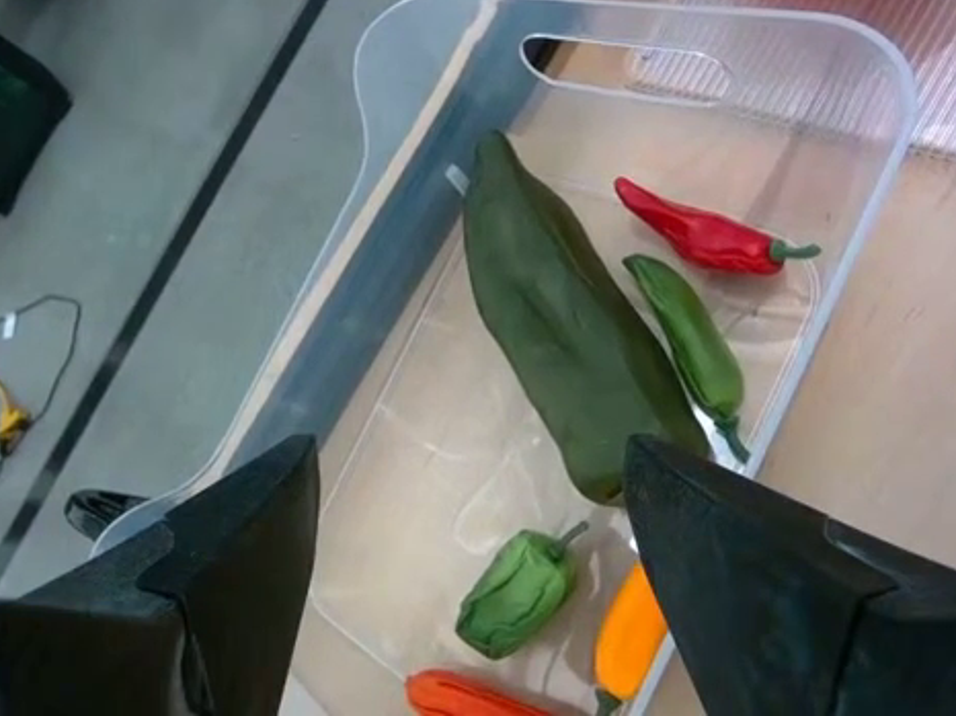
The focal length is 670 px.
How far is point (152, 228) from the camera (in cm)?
178.3
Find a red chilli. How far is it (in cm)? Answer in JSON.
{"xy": [717, 243], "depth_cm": 19.6}
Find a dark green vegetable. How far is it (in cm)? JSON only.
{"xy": [561, 319], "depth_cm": 18.7}
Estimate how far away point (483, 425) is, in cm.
22.7
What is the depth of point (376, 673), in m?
0.219
